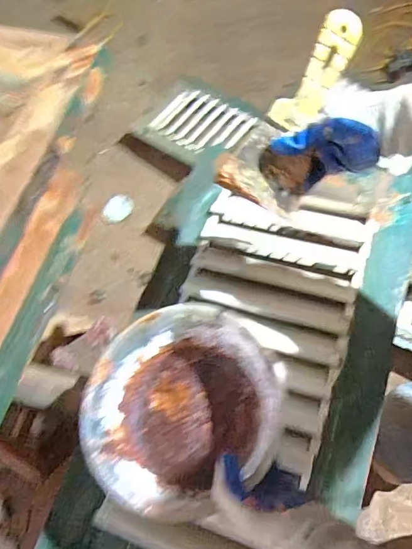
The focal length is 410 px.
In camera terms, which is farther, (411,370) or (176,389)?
(411,370)

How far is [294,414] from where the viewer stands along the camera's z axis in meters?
0.481

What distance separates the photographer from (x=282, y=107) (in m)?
0.408

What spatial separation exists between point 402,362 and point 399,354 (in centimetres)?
2.3

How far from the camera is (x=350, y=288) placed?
53.4cm

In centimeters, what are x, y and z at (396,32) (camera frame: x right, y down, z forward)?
(72.3, -91.9, 156.3)

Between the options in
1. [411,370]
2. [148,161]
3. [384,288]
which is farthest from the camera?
[148,161]

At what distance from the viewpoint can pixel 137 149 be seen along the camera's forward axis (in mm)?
1505

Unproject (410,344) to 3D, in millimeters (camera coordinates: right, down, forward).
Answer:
(556, 190, 1120)

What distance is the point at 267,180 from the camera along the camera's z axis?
430 mm

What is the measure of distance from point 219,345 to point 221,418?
8.3 centimetres

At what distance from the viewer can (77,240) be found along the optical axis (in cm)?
63.2

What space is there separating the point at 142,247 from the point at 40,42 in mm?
887

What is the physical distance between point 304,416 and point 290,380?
0.144 ft

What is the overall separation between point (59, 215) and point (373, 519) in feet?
3.498

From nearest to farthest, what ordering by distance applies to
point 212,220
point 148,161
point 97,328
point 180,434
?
point 180,434 → point 212,220 → point 97,328 → point 148,161

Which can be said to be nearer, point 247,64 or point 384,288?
point 384,288

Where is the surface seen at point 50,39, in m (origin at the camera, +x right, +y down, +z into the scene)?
(-0.198, -0.299, 0.524)

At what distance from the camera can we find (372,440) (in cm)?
48.6

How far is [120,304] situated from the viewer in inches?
52.46

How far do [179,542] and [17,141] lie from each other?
19.23 inches

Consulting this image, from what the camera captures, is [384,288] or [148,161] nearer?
[384,288]

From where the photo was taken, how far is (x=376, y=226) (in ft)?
1.828
